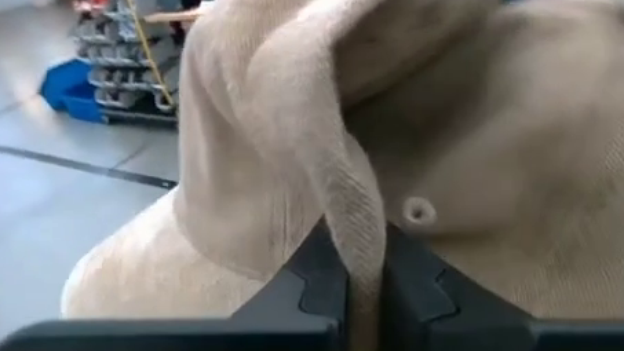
- the spot at (418,208) distance from lens: 12.1 centimetres
- the spot at (623,181) camera distance: 11.3 centimetres
- est. distance the spot at (623,181) to the spot at (130,121): 348.2 centimetres
- the spot at (418,208) to the spot at (84,0) straight line: 327.5 centimetres
